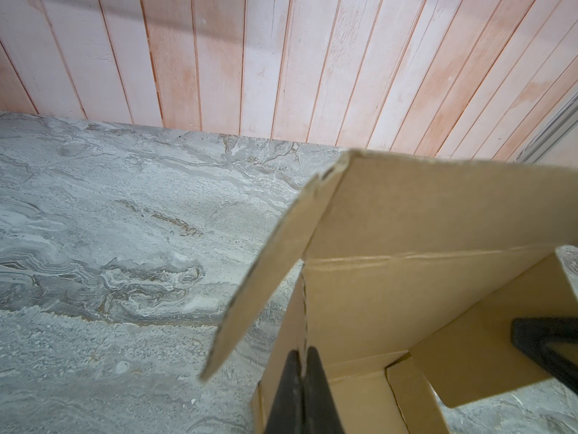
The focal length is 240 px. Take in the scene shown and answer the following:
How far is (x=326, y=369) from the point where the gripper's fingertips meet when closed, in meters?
0.120

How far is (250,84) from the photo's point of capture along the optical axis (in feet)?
1.463

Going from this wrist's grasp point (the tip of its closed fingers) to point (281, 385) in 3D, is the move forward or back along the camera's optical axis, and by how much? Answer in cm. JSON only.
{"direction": "back", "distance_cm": 1.9}

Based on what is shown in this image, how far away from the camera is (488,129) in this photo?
1.907 ft

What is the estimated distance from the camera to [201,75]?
0.426 metres

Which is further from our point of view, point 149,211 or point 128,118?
point 128,118

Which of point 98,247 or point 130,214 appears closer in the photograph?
point 98,247

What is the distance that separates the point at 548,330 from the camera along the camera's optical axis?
11.9 cm

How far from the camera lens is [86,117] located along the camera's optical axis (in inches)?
17.58

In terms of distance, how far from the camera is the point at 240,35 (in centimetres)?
39.6

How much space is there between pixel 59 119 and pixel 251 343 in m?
0.470

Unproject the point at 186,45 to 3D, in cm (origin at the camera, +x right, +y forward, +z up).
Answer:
(-15.9, 39.6, 25.0)

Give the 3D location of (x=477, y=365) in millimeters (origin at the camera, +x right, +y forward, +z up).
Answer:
(130, 157, -96)

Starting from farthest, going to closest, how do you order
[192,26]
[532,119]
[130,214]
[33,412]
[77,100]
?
1. [532,119]
2. [77,100]
3. [192,26]
4. [130,214]
5. [33,412]

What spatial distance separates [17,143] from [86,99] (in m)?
0.112

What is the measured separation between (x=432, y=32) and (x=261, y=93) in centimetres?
32.2

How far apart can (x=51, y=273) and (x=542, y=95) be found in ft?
3.074

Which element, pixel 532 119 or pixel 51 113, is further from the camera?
pixel 532 119

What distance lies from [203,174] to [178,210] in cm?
7.9

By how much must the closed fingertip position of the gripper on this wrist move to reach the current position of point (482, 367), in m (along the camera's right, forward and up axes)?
(0.127, 0.063, -0.042)

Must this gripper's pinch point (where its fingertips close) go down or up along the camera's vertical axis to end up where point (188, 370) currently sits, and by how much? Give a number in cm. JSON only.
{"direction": "down", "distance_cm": 8.2}

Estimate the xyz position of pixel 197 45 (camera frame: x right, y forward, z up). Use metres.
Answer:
(-0.143, 0.398, 0.251)

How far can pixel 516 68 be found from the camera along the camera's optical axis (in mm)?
490

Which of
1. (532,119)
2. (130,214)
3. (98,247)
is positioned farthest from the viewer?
(532,119)

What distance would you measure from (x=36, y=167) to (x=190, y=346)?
327mm

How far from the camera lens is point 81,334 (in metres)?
0.237

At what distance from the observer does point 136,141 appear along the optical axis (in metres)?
0.426
